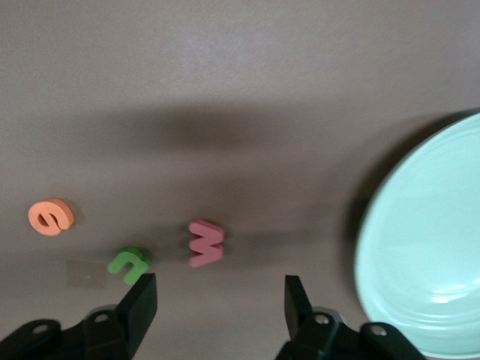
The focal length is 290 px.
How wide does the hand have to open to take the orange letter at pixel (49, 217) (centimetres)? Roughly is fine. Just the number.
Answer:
3
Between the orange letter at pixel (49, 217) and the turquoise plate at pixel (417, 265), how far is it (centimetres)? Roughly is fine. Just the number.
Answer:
28
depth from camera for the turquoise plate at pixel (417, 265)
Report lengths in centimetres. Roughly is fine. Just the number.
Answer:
23
